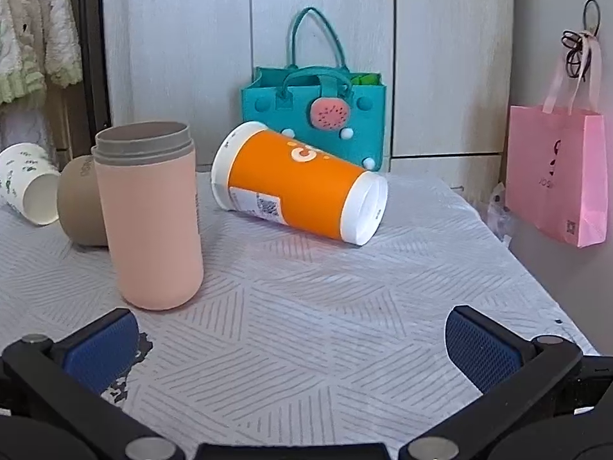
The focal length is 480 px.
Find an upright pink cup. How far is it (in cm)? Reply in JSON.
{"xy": [151, 215], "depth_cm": 27.4}
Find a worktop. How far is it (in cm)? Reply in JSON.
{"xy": [348, 289], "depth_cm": 33.1}
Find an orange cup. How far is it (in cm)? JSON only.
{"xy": [300, 182], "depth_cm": 38.6}
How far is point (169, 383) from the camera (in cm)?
23.9
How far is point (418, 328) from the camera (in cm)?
28.8
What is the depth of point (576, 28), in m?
0.875
